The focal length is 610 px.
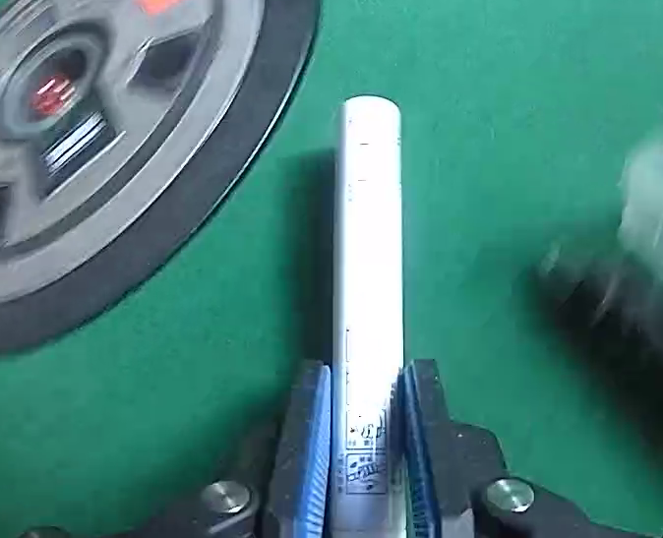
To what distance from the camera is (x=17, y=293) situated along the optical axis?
0.171m

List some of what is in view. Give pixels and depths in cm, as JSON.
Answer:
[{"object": "black pen", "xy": [646, 334], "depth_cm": 10.5}, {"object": "round grey disc", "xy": [95, 118], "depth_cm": 19.2}, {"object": "white tube pen", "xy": [368, 393], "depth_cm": 11.5}]

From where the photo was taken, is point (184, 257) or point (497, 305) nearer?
point (497, 305)

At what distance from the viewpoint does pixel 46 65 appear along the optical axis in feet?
0.716

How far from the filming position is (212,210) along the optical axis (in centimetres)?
15.9

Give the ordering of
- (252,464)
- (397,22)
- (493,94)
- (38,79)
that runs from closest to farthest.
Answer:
(252,464), (493,94), (397,22), (38,79)

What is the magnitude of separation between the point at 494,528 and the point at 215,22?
0.180m

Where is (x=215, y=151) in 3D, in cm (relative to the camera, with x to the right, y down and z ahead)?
(-3.3, -3.3, 16.7)

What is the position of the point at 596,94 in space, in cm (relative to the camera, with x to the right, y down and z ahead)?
(6.7, -4.3, 13.8)

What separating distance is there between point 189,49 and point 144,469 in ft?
0.438

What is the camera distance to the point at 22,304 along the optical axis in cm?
16.9

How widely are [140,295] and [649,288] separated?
0.403 ft

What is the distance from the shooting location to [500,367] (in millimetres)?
120

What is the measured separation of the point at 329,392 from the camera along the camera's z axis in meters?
0.114

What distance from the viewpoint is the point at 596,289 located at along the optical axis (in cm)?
11.9

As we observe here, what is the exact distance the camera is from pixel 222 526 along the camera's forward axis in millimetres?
74

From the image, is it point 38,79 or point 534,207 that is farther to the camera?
point 38,79

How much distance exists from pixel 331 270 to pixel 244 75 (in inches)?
2.93
